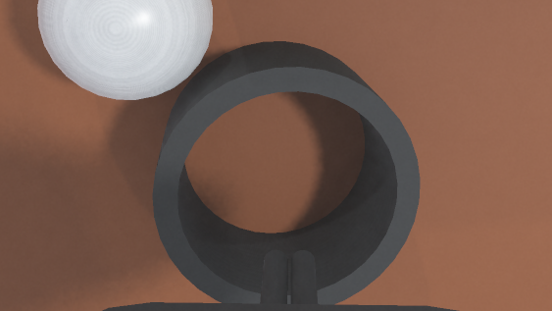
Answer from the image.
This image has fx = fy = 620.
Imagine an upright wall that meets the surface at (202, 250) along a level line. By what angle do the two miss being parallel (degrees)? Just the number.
0

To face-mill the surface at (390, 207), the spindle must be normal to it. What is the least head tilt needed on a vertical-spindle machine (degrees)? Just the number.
88

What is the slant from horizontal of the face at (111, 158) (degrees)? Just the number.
0

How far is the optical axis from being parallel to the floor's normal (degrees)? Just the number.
21

